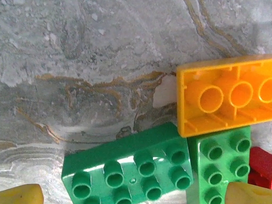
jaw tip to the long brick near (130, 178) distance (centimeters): 1.2
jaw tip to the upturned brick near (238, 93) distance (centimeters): 7.0
